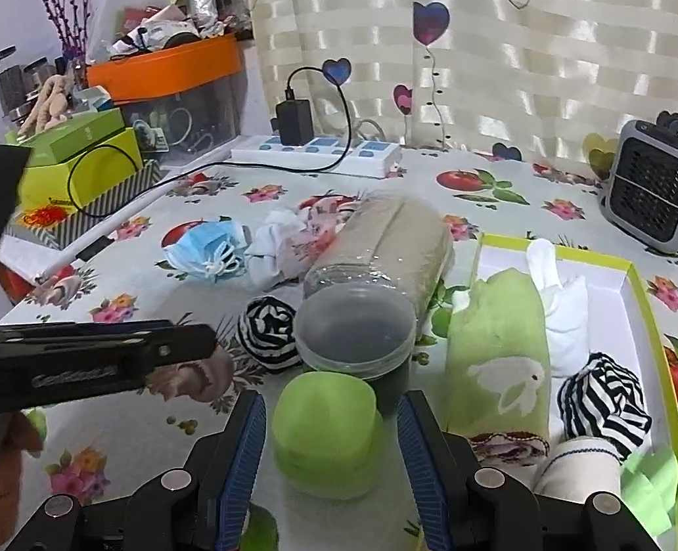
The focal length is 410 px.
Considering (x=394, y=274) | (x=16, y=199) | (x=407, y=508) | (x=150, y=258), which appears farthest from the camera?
(x=150, y=258)

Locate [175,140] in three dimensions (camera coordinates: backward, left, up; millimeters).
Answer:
(-654, 290, 246)

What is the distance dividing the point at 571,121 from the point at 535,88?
2.74 inches

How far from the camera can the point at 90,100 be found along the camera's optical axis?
0.62 m

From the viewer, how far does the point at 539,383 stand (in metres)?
0.18

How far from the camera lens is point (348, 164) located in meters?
0.54

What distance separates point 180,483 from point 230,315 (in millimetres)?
265

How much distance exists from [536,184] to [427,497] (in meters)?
0.52

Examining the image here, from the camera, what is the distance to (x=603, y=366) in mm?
222

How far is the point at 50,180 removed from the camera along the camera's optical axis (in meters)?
0.51

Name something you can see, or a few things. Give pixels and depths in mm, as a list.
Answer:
- white cloth (560, 299): 220 mm
- yellow-rimmed white tray (646, 322): 249 mm
- green lidded tub (326, 435): 171 mm
- small grey heater (648, 184): 344 mm
- cream roll (581, 466): 150 mm
- rolled green towel (500, 358): 199 mm

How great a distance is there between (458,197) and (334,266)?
26.6 centimetres

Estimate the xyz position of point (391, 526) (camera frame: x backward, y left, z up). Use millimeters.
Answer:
(-184, -29, -133)

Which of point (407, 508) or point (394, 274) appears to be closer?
point (407, 508)

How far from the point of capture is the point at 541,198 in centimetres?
47.1

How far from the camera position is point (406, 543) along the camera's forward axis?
0.18 m

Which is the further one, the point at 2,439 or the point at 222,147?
the point at 222,147

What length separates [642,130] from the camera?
0.33 m
